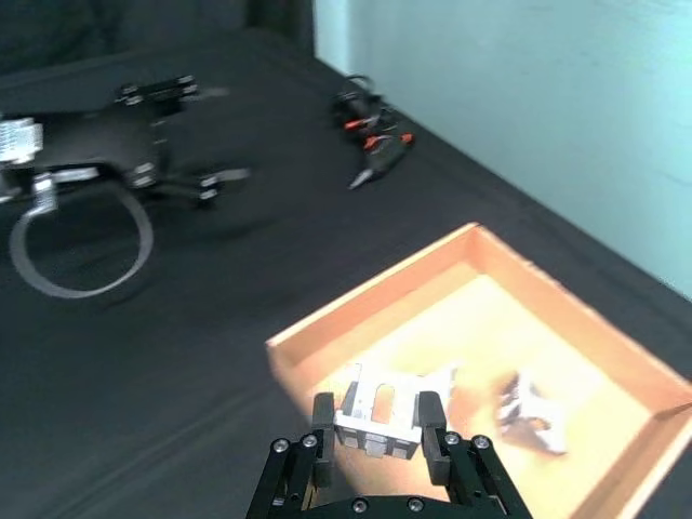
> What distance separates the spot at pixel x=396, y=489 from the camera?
10 inches
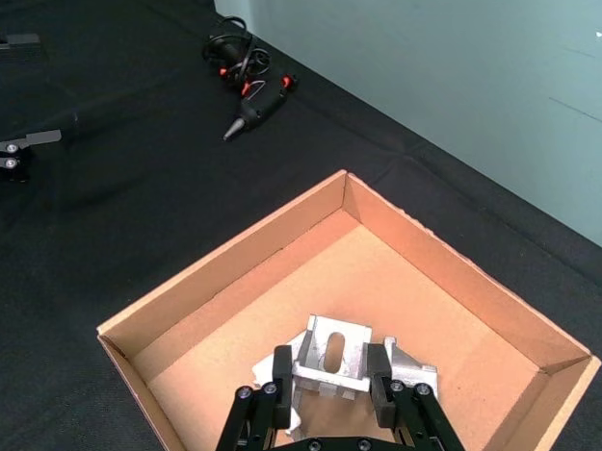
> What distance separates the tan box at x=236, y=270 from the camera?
11 inches
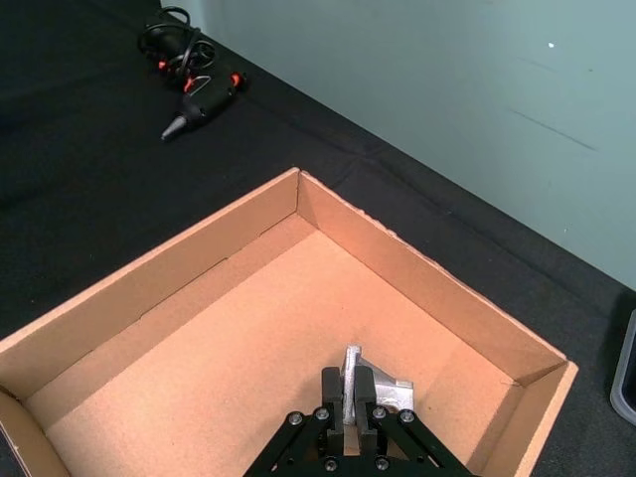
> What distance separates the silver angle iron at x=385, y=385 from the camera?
7 inches
